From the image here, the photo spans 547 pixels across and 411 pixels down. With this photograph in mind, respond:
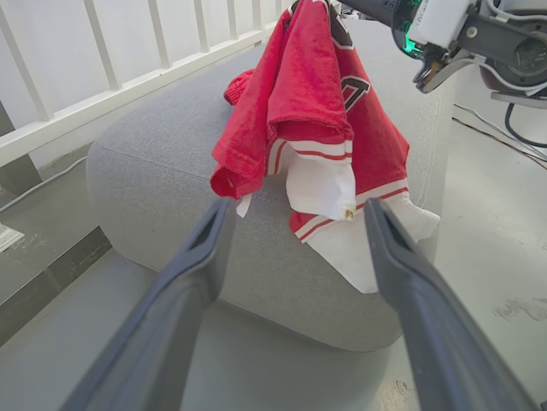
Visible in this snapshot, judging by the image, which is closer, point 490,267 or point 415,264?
point 415,264

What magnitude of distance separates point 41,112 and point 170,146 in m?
0.413

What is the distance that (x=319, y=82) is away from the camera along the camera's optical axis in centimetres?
21.3

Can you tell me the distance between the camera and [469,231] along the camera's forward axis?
0.790 metres

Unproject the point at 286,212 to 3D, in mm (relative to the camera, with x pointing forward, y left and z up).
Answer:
(383, -16, -7)

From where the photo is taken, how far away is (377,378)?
0.535 meters

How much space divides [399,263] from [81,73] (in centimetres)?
111.8

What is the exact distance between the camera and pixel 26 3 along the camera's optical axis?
757mm

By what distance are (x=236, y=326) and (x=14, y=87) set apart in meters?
0.773

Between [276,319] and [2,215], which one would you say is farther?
[2,215]

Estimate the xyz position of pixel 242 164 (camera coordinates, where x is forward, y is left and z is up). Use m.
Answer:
(0.252, 0.024, 0.032)

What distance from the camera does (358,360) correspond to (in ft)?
1.823

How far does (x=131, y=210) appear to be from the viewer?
0.484 metres

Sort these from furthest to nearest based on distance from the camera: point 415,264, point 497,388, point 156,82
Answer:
point 156,82 → point 415,264 → point 497,388

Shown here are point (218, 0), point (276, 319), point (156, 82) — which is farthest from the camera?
point (218, 0)

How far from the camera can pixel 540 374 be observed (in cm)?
52.4

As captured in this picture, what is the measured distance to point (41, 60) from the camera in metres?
0.831

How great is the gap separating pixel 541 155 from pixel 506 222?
0.461 meters

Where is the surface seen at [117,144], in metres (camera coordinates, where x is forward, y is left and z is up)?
(0.483, 0.231, 0.091)

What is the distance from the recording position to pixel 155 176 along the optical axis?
1.468 feet

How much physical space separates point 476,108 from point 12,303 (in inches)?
65.82

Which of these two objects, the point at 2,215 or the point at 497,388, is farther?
the point at 2,215

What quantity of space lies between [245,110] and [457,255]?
0.682 metres
